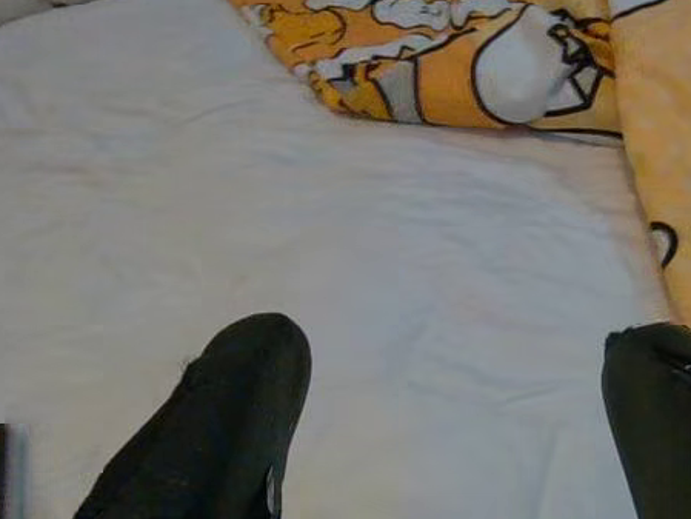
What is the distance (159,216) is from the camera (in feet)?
1.815

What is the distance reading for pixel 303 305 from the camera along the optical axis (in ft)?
1.425

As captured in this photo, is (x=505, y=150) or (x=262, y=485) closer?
(x=262, y=485)

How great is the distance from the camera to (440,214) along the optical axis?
48.2cm

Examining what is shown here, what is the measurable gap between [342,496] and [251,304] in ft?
0.549

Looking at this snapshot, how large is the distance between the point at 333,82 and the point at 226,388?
0.601 m

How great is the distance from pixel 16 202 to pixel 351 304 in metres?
0.370

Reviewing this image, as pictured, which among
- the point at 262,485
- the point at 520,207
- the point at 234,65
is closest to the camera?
the point at 262,485

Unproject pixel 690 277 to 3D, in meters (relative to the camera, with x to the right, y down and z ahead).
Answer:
(0.206, 0.011, 0.358)

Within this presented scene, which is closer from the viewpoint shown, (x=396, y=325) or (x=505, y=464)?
(x=505, y=464)

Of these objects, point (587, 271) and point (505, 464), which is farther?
point (587, 271)

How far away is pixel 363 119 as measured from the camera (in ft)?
2.017

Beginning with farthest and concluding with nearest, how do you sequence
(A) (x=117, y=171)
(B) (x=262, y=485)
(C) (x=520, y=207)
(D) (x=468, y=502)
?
(A) (x=117, y=171)
(C) (x=520, y=207)
(D) (x=468, y=502)
(B) (x=262, y=485)

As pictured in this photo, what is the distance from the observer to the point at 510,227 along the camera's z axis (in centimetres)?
45.6

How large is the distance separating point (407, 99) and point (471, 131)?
0.219ft

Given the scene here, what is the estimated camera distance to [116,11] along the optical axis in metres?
0.995

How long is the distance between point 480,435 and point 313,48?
21.22 inches

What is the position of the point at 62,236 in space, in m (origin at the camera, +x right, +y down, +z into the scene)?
(-0.237, -0.018, 0.556)

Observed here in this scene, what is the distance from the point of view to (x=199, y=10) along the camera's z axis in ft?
3.093

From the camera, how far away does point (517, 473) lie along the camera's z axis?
1.028 ft

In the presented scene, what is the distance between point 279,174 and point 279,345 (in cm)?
48.6

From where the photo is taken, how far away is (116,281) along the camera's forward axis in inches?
19.47

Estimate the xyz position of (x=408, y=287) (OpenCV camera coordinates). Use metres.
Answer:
(0.044, 0.020, 0.429)
